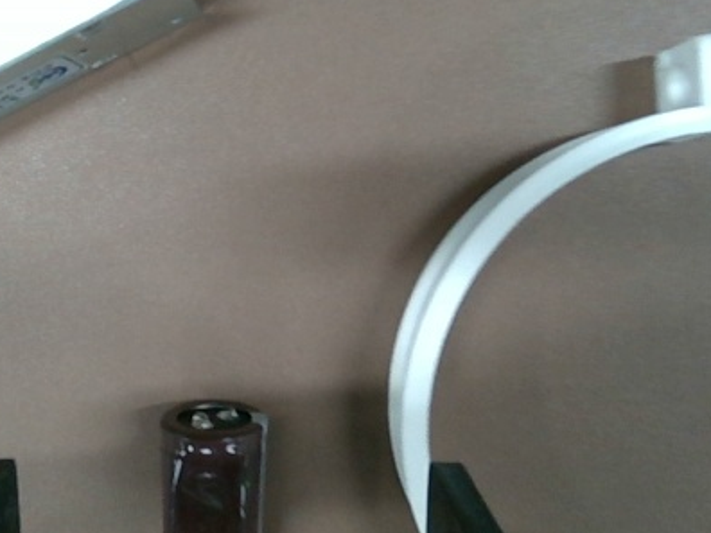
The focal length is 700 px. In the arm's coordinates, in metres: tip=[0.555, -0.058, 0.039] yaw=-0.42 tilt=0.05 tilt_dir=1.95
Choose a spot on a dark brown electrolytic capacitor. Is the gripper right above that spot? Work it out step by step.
Dark brown electrolytic capacitor: pixel (214, 436)
Where the gripper would land: (230, 464)
Offset right in the image ≈ -0.005 m
Offset up in the image ≈ 0.008 m
Image right, in the arm's axes = (cos(yaw), sin(yaw)) = (cos(-0.42), sin(-0.42)) = (0.913, -0.408)
Image up, in the arm's axes = (-sin(yaw), cos(yaw)) = (0.408, 0.913)
Move = offset right * image right + offset up * image up = -0.005 * (0.913, -0.408) + 0.008 * (0.408, 0.913) = (-0.001, 0.009) m
Target = tip + move = (0.555, -0.058) + (-0.001, 0.009) = (0.554, -0.049) m
Distance to move = sqrt((-0.001)^2 + 0.009^2) = 0.009 m
Lined up (within 0.02 m)? 0.009 < 0.02, so yes
